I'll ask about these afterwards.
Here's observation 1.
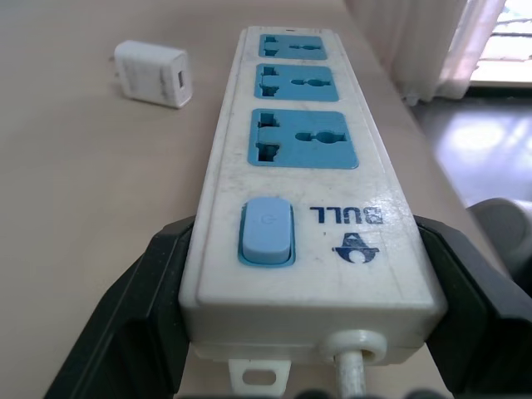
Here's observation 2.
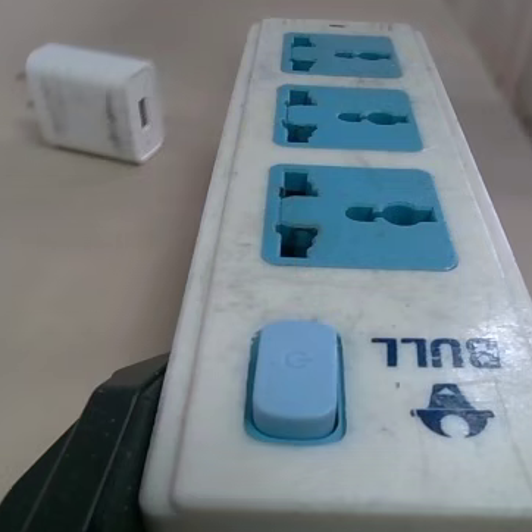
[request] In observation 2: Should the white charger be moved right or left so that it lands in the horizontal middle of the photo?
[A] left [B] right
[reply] [B]
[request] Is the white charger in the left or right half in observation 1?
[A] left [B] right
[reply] [A]
